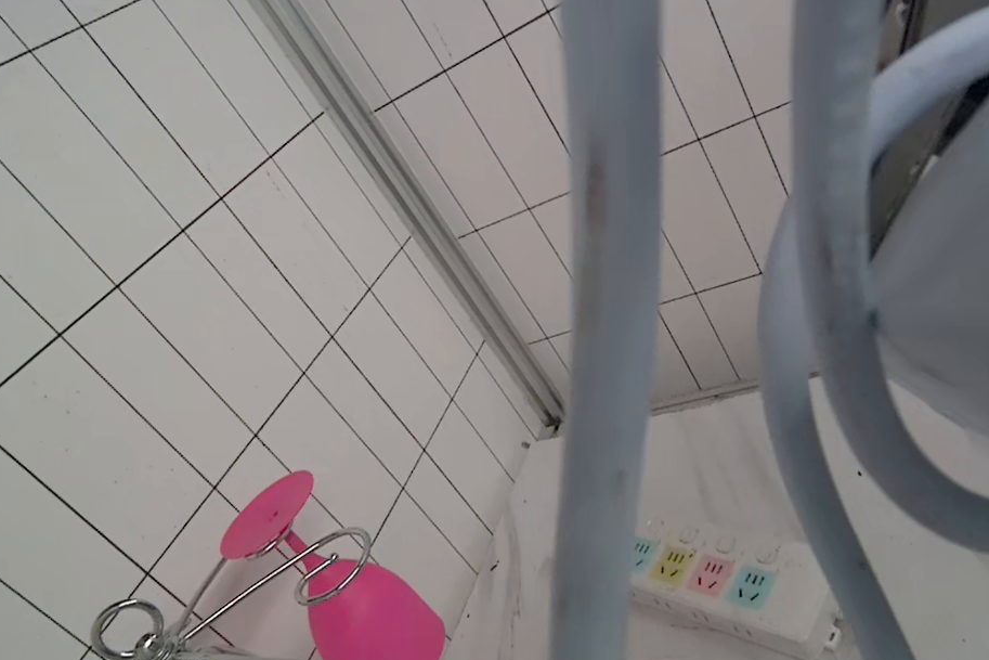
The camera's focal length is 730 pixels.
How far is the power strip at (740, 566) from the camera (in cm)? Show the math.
Real span: about 8.2 cm
Edges: (722, 631), (751, 530)
Span in the image = sqrt((751 - 722)^2 + (631 - 530)^2) = 105 px
Distance = focal length * real span / span in the image = 730 * 8.2 / 105 = 57.0 cm
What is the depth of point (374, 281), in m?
0.790
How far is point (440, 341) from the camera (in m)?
0.853
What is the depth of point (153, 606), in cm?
52.0
